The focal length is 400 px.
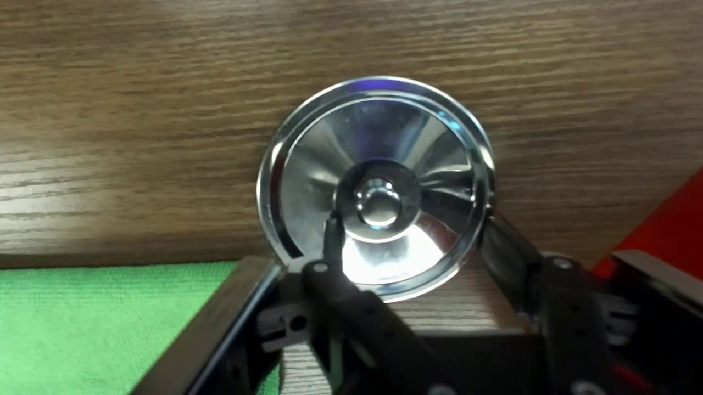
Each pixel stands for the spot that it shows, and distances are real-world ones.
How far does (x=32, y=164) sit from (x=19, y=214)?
25 millimetres

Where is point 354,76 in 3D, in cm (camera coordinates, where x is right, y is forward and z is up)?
(0.0, 15.5, 4.7)

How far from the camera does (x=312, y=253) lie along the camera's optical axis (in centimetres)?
17.3

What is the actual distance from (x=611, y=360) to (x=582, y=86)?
0.114m

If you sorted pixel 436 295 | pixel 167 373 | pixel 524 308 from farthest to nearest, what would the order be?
pixel 436 295
pixel 524 308
pixel 167 373

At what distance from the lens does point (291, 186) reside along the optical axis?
16.5cm

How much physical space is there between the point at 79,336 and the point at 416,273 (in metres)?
0.150

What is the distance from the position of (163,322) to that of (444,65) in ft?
0.519

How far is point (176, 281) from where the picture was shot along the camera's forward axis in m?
0.168

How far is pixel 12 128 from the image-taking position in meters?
0.161

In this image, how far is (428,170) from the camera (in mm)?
161

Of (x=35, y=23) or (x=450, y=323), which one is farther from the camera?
(x=450, y=323)

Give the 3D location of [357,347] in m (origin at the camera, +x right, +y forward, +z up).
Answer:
(0.001, 0.091, -0.034)

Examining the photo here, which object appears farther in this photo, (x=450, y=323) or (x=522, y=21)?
(x=450, y=323)

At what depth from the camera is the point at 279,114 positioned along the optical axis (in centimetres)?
15.9

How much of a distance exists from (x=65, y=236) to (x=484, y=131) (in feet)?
0.601

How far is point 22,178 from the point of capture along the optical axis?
167 mm

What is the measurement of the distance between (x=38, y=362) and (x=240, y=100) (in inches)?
6.04

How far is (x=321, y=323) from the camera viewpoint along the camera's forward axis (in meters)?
0.117

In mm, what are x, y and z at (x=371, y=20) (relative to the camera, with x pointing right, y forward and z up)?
(7, 149, 66)

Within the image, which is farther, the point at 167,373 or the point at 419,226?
the point at 419,226

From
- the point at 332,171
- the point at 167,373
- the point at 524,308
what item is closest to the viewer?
the point at 167,373

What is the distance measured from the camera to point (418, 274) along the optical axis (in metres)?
0.177
